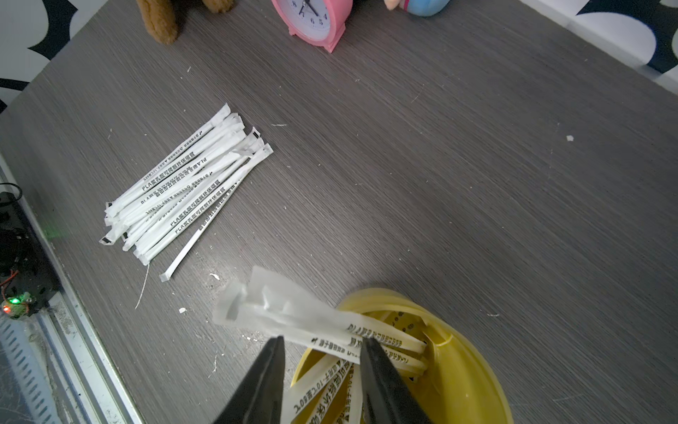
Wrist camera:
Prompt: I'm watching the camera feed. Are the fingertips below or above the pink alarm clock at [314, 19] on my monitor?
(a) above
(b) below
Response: b

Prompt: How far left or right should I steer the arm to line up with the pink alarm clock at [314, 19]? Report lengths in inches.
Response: left 0.7 in

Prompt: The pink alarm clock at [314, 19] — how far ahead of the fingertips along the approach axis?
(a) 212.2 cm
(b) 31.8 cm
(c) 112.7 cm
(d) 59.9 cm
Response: b

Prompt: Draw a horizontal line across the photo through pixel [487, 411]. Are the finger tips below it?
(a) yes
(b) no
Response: b

